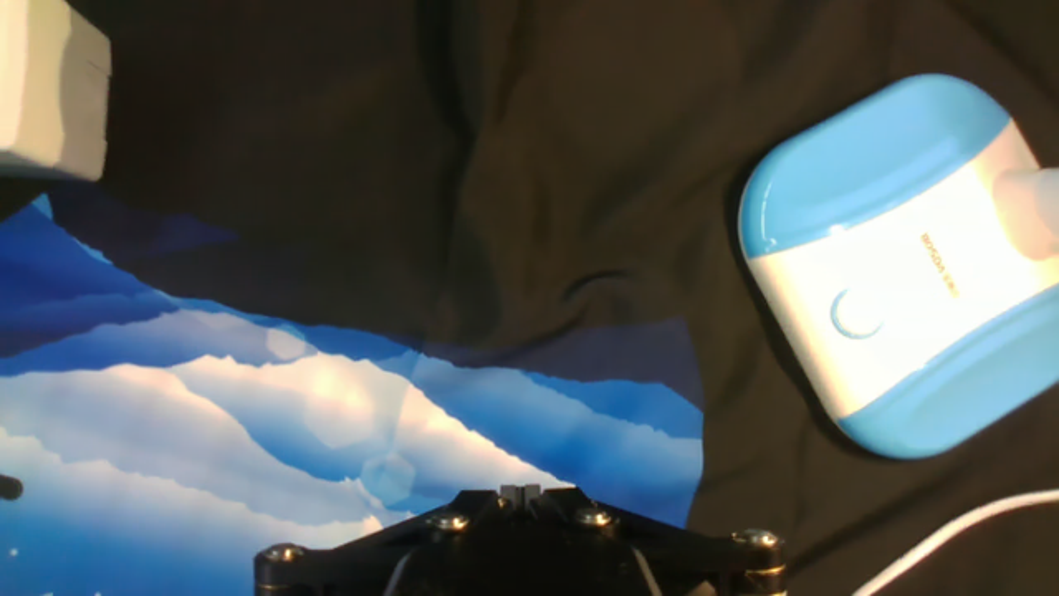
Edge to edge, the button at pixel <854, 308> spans 2.2 centimetres.
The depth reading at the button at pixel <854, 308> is 35.4 centimetres.
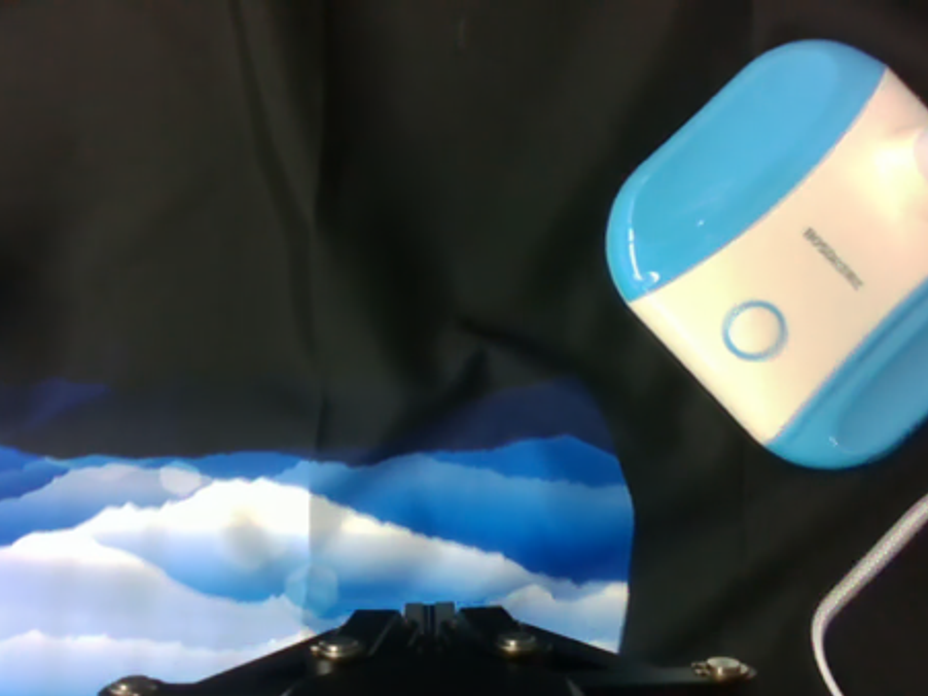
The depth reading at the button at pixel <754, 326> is 40.9 centimetres.
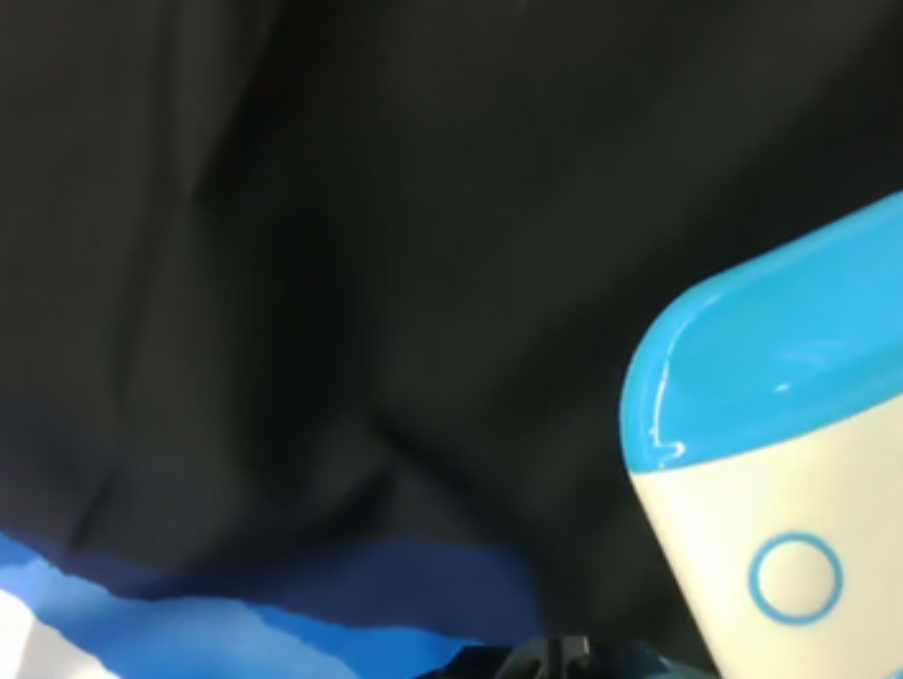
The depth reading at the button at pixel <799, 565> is 32.8 centimetres.
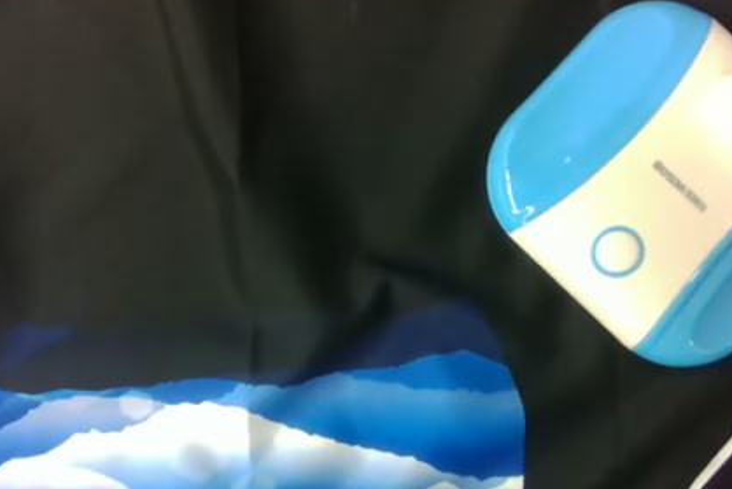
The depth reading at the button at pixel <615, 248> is 40.9 centimetres.
